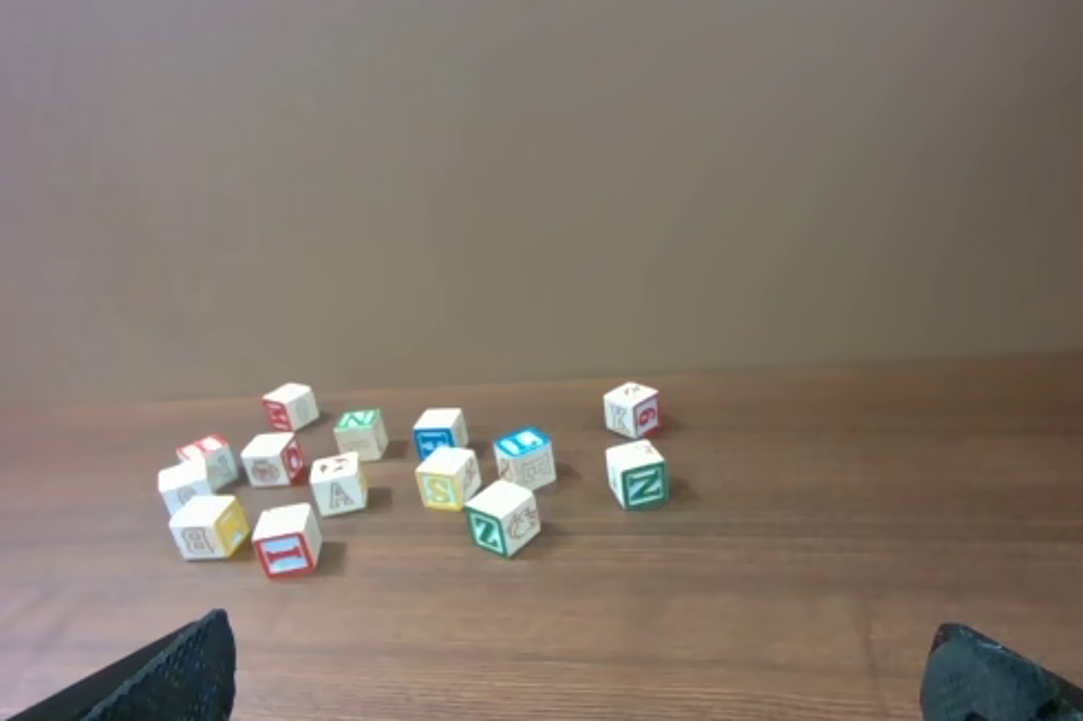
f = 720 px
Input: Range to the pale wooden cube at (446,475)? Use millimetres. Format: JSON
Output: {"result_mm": 462}
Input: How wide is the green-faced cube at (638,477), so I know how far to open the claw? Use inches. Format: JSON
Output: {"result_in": 1.4}
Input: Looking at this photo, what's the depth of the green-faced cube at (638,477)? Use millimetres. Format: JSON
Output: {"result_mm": 446}
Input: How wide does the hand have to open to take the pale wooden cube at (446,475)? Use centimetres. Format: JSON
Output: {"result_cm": 4.1}
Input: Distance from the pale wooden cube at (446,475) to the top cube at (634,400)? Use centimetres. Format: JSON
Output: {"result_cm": 14.7}
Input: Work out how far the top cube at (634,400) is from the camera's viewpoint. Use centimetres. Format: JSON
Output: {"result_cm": 52.3}
